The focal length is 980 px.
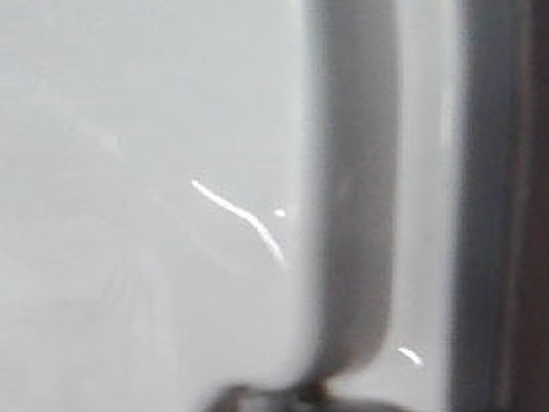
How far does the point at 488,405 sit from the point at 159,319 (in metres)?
0.036

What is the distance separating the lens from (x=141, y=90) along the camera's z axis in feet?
0.336

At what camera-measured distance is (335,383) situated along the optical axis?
9.3 cm

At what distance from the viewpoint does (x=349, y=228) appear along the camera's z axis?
8.7cm

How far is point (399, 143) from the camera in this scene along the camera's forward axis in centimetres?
8.8

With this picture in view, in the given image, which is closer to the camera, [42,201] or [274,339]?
[274,339]

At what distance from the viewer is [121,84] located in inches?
4.13

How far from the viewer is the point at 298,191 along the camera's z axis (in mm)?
89

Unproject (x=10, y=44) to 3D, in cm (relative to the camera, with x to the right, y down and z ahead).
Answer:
(-3.1, -1.9, 11.5)

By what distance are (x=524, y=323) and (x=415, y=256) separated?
0.59 inches

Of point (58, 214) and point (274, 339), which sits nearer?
point (274, 339)

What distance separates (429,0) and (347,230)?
0.069 ft

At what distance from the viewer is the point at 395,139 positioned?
0.288 feet

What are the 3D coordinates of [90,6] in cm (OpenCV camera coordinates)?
(-2.0, -2.1, 10.5)

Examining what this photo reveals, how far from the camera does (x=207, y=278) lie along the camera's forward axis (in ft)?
0.325

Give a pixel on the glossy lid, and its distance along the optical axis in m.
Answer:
(88, 46), 0.107 m
